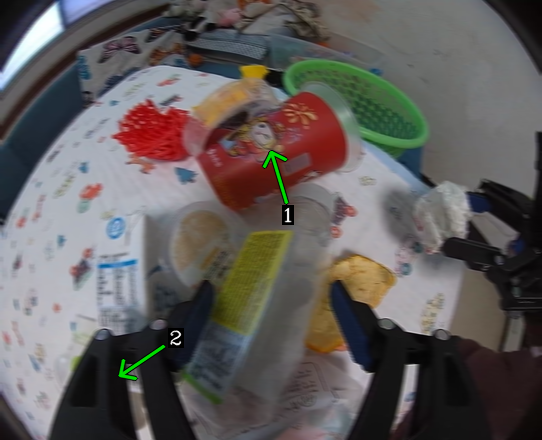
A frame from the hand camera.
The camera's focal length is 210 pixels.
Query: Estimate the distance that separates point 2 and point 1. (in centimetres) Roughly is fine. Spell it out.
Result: fifteen centimetres
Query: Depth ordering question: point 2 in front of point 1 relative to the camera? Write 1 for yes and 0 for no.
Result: 1
